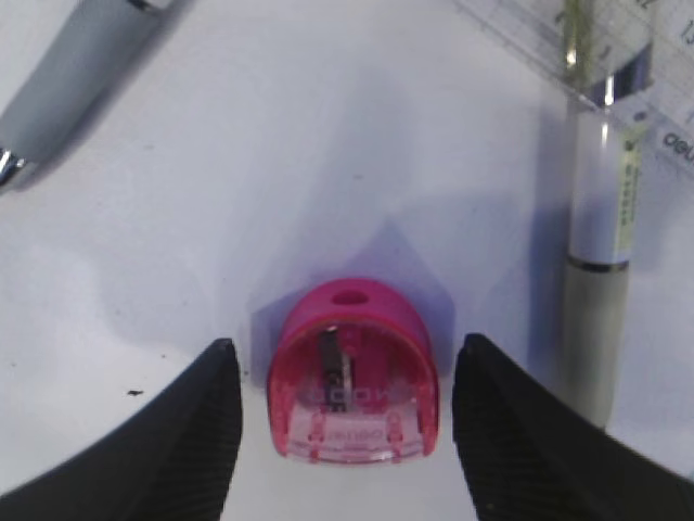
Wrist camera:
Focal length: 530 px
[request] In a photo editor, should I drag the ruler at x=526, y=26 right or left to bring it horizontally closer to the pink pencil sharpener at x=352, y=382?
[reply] Left.
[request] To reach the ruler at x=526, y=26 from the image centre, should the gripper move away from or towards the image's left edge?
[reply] Away from.
